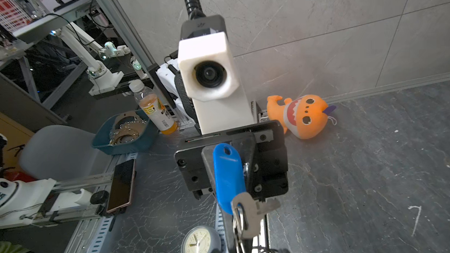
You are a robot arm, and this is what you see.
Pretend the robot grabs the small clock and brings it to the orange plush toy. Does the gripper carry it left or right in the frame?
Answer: right
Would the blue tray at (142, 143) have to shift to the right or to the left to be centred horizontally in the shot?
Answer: right
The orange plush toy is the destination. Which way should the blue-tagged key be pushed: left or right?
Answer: right
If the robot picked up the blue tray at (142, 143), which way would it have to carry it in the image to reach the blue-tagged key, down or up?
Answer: down
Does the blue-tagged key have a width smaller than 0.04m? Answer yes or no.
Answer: yes
